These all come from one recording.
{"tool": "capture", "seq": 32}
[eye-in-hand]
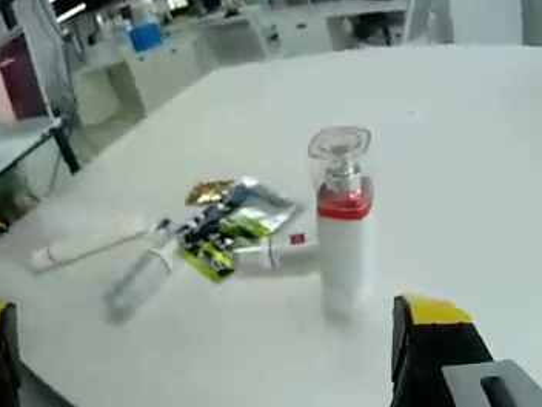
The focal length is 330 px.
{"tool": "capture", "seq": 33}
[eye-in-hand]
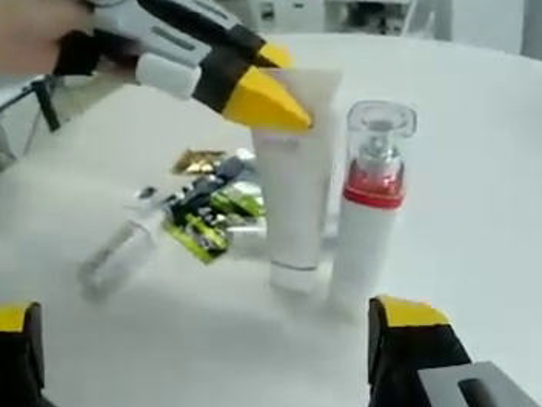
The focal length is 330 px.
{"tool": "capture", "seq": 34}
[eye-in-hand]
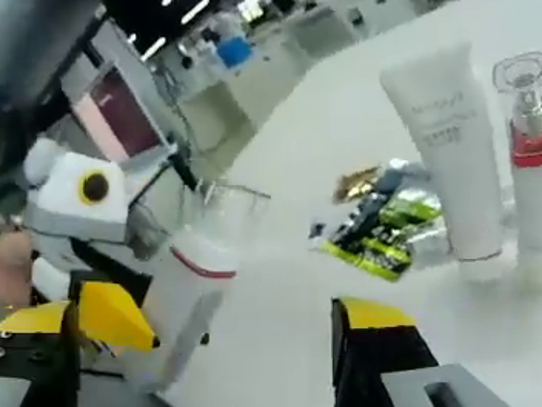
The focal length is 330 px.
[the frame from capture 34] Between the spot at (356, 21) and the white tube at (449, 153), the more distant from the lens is the spot at (356, 21).
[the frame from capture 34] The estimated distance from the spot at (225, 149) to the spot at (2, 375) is 356.4 centimeters.
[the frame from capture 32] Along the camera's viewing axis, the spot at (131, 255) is 40.8 centimeters out.
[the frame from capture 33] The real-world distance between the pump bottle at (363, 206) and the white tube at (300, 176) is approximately 4.6 centimeters.
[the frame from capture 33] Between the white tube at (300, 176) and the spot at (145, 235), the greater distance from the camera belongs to the spot at (145, 235).
